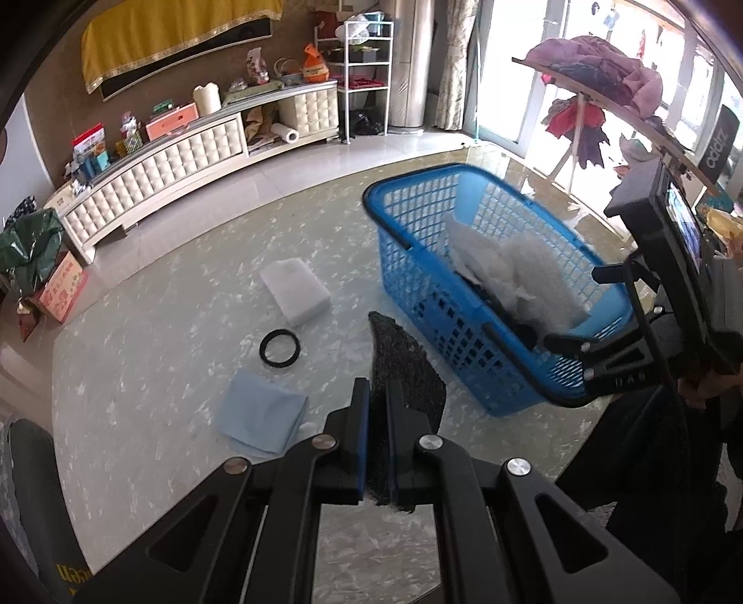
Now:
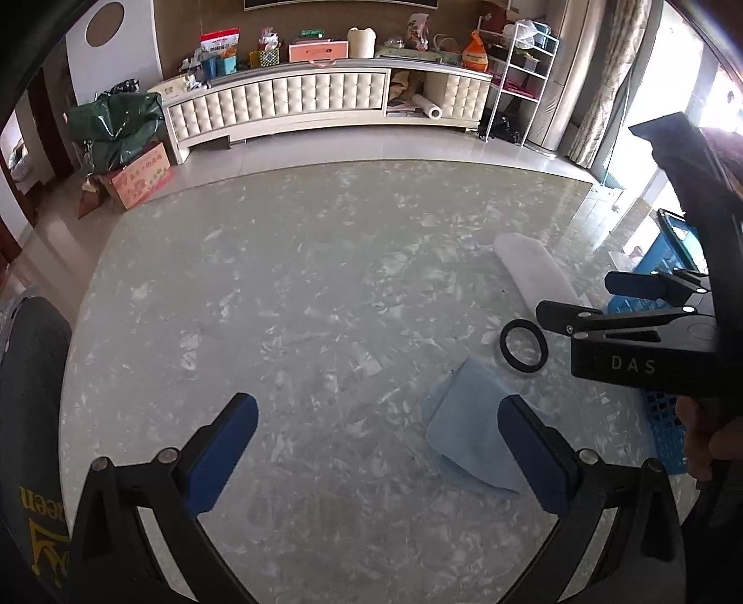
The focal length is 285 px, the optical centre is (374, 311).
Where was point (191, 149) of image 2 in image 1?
[95, 247]
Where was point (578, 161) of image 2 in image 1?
[447, 127]
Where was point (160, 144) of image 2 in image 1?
[68, 253]
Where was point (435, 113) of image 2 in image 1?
[292, 136]
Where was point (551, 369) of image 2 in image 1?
[306, 358]
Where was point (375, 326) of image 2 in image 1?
[187, 367]
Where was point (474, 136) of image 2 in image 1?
[337, 143]
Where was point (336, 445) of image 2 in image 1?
[179, 440]
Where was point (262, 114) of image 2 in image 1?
[143, 195]
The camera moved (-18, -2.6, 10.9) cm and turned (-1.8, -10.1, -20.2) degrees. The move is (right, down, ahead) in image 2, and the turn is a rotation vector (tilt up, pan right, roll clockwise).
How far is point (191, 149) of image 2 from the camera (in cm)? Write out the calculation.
In image 1: (95, 247)
Lens distortion: too large to triangulate
Depth ≈ 114.0 cm
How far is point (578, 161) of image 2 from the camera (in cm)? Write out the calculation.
In image 1: (447, 127)
Lens distortion: too large to triangulate
Depth ≈ 140.2 cm
